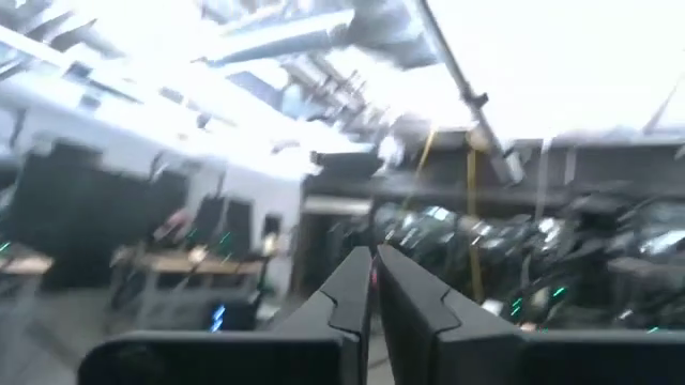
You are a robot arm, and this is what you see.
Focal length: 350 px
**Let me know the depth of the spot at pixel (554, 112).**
About 3.801 m.

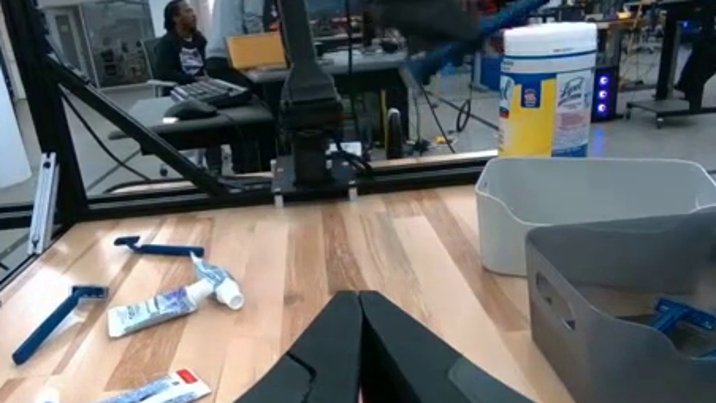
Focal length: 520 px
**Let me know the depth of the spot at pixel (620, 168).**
About 0.569 m.

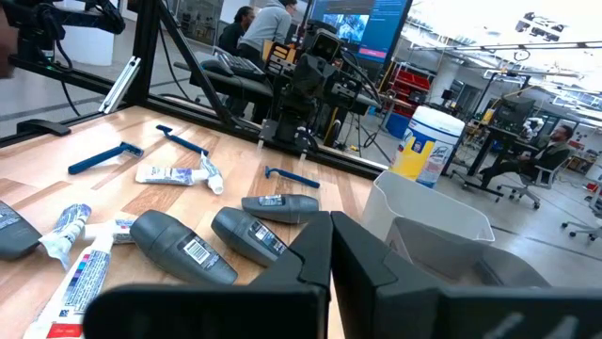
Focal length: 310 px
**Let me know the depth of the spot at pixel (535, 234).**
About 3.495 m.

